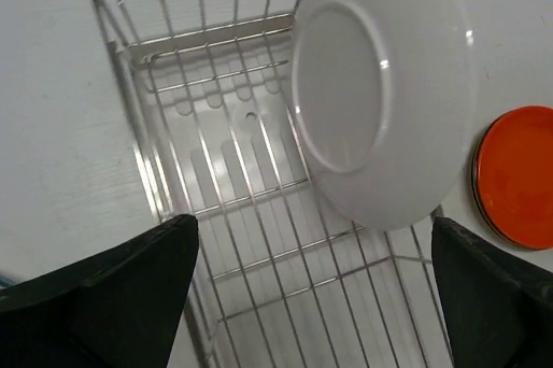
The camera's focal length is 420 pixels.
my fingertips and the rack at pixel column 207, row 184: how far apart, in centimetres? 25.5 centimeters.
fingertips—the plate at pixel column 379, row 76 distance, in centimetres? 11.9 centimeters.
